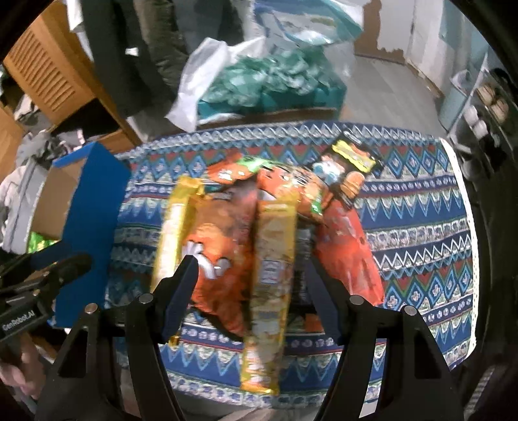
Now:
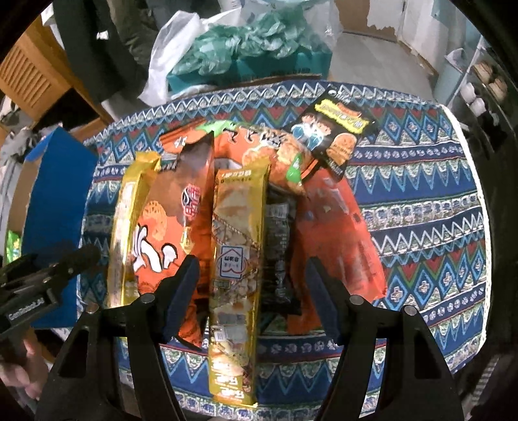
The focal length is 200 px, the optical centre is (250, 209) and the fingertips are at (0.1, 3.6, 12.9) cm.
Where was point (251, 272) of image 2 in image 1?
[285, 279]
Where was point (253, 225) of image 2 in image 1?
[287, 245]
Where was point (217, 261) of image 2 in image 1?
[258, 271]
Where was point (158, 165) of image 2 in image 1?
[202, 191]
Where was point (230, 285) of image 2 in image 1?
[268, 289]
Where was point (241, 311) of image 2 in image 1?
[276, 308]
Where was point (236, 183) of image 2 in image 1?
[275, 213]
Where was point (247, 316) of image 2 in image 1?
[280, 312]
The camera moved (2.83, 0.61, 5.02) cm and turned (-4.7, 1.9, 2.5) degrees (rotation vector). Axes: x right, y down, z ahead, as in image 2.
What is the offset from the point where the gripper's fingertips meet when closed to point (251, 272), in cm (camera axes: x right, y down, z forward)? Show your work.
Match in image 1: (285, 279)
Lens distortion: small
Corrected for the turn = (285, 279) rotated by (4.7, -1.9, -2.5) degrees = (280, 259)
Parallax in x = 280 - 251 = 29 px
Pixels from centre = 280 - 250 = 30 px
Depth = (focal length * move right - pixels from centre * move ahead) / parallax = (200 * 2.83 - 30 * 5.02) / 29 = (566 - 150.6) / 29 = 415.4 / 29 = 14.3 cm
Right of the camera = (x - centre x) * depth / focal length = (251 - 250) * 14.3 / 200 = 0.1 cm
Down from the camera = (y - centre y) * depth / focal length = (272 - 209) * 14.3 / 200 = 4.5 cm
Offset = (right, down, depth) - fingertips = (0.1, 4.5, 14.3) - (0.1, 3.6, 12.9) = (0.0, 0.9, 1.4) cm
If I closed now, would that point be between the fingertips? maybe
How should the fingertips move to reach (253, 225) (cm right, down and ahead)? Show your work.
Match in image 1: (287, 245)
Lens distortion: small
Corrected for the turn = (287, 245) rotated by (4.7, -1.9, -2.5) degrees = (281, 227)
Parallax in x = 281 - 253 = 28 px
Pixels from centre = 281 - 250 = 31 px
Depth = (focal length * move right - pixels from centre * move ahead) / parallax = (200 * 2.83 - 31 * 5.02) / 28 = (566 - 155.62) / 28 = 410.38 / 28 = 14.7 cm
Right of the camera = (x - centre x) * depth / focal length = (253 - 250) * 14.7 / 200 = 0.2 cm
Down from the camera = (y - centre y) * depth / focal length = (225 - 209) * 14.7 / 200 = 1.2 cm
Offset = (right, down, depth) - fingertips = (0.2, 1.2, 14.7) - (0.1, 3.6, 12.9) = (0.1, -2.4, 1.8) cm
If I closed now, would that point be between the fingertips? no
